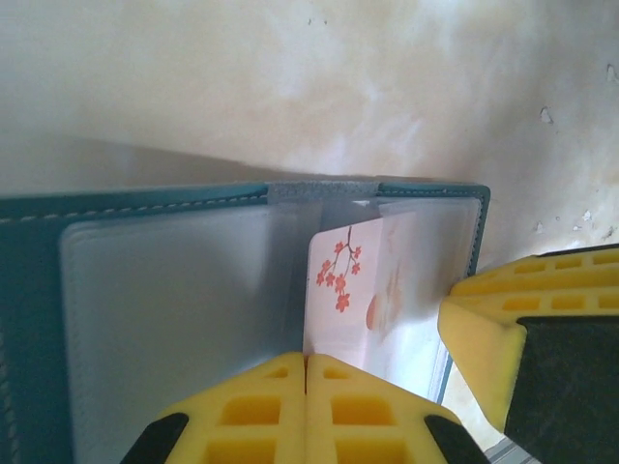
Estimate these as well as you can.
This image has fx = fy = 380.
Say the depth of the card holder at (x=126, y=208). [centimetres] Tell me briefly. Answer: About 8.1 cm.
Need depth of point (x=358, y=87) from the camera. [centimetres] Tell me briefly. Answer: Estimated at 10.7 cm.
What is the distance between point (x=266, y=176) and the card holder at (x=126, y=208), measured point to point? [centimetres] Tell me briefly. Answer: I'd say 3.6 cm.
how about point (x=408, y=191), is it farther than 24 cm from the camera
True or false? Answer: False
